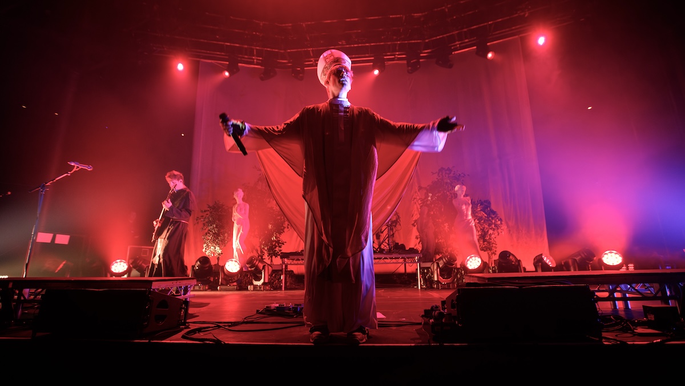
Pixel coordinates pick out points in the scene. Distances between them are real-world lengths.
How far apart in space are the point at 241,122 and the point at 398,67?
9507mm

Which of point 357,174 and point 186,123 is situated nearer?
point 357,174

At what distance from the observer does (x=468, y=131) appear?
9.69 m

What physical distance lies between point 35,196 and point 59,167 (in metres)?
0.86

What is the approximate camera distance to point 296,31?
31.8 ft

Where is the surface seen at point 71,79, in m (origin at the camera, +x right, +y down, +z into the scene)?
(-7.06, -2.95, 8.34)

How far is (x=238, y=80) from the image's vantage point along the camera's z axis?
10.6 metres

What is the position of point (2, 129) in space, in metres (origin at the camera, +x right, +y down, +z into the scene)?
(-7.42, -1.38, 6.97)

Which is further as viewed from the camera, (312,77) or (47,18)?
(312,77)

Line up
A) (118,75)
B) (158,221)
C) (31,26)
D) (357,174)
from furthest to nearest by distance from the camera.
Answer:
1. (118,75)
2. (31,26)
3. (158,221)
4. (357,174)

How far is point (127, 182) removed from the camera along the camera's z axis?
359 inches

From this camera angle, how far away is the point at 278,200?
2.72m

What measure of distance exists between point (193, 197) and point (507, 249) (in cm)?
787

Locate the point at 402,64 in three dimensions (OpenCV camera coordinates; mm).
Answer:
(1971, -4226, 10562)

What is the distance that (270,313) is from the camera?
3.32 metres

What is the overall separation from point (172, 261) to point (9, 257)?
5510 mm

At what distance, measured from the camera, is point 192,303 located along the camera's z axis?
4816 mm

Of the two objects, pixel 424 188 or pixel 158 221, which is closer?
pixel 158 221

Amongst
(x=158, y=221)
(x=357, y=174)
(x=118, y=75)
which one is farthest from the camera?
(x=118, y=75)

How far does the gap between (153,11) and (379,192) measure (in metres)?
9.39

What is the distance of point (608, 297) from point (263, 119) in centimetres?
960

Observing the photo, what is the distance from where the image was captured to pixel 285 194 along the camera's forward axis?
2.73m

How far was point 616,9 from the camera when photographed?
26.6ft
